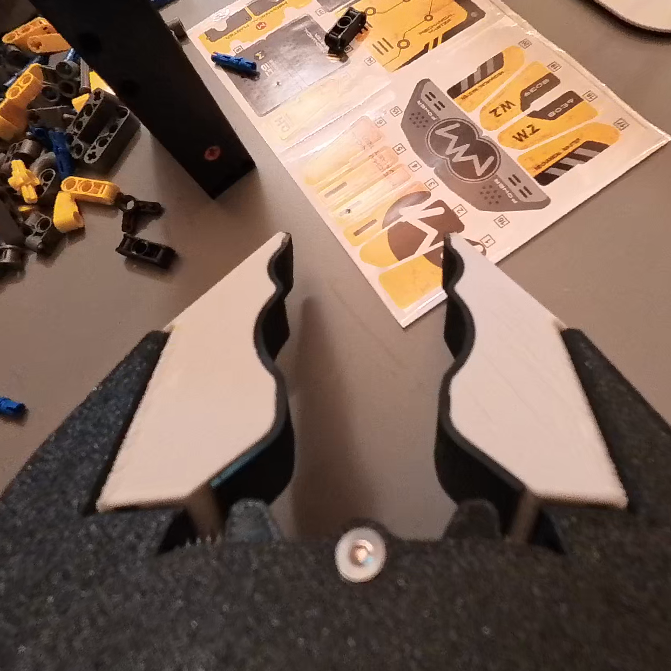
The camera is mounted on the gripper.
Of the spot at 256,8 and the spot at 466,353, the more distant from the viewpoint is the spot at 256,8.
The straight-line distance between the spot at 256,8 and the spot at 207,446 is 22.9 cm.
The nearer to the camera, of the spot at 401,382 and the spot at 233,498, is the spot at 233,498.
Depth-wise, of the spot at 207,446 and the spot at 425,94, the nearer is the spot at 207,446.
Measured point to point, the spot at 466,353 and the spot at 425,94 are 13.9 cm apart.
The spot at 610,83 sits 16.0 cm from the camera.
